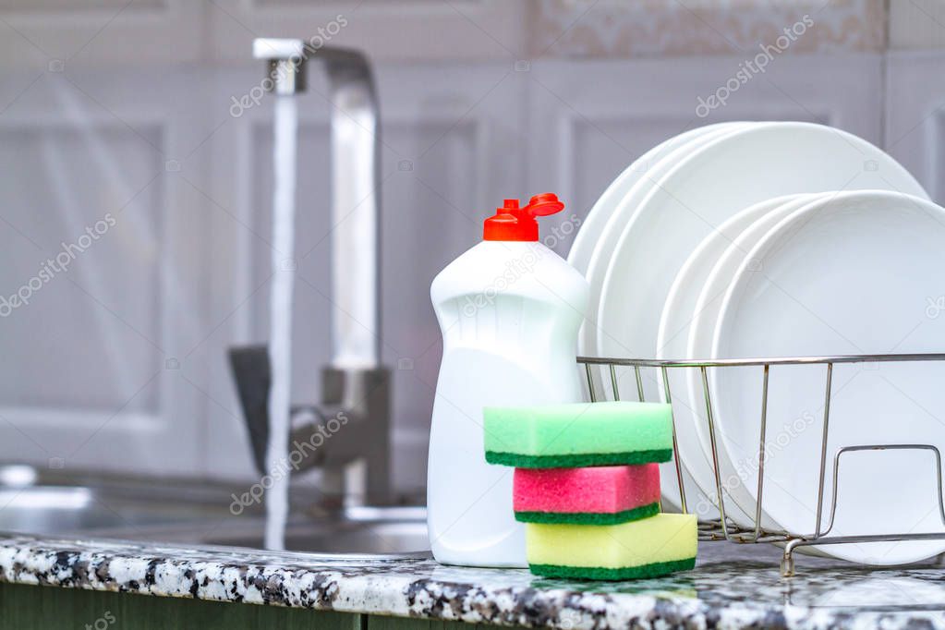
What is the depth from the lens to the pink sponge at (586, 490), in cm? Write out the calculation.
Edge pixels: (512, 498), (660, 493)
Real size across the line of sight ≈ 7.6 cm
Size in the image = √((660 - 512)² + (498 - 493)²) = 148 px
Focal length ≈ 3070 px
Distance from the camera = focal length × real size / size in the image = 3070 × 7.6 / 148 = 157.6 cm
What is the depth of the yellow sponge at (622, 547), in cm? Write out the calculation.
Edge pixels: (526, 555), (698, 541)
Real size across the line of sight ≈ 8.9 cm
Size in the image = √((698 - 526)² + (555 - 541)²) = 173 px
Distance from the camera = focal length × real size / size in the image = 3070 × 8.9 / 173 = 157.9 cm
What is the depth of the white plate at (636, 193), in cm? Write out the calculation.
Edge pixels: (737, 121), (579, 353)
Real size across the line of sight ≈ 16.0 cm
Size in the image = √((737 - 579)² + (353 - 121)²) = 281 px
Distance from the camera = focal length × real size / size in the image = 3070 × 16.0 / 281 = 174.8 cm
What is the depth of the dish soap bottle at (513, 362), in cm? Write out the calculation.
Edge pixels: (513, 200), (504, 568)
Real size across the line of sight ≈ 19.7 cm
Size in the image = √((513 - 504)² + (568 - 200)²) = 368 px
Distance from the camera = focal length × real size / size in the image = 3070 × 19.7 / 368 = 164.3 cm
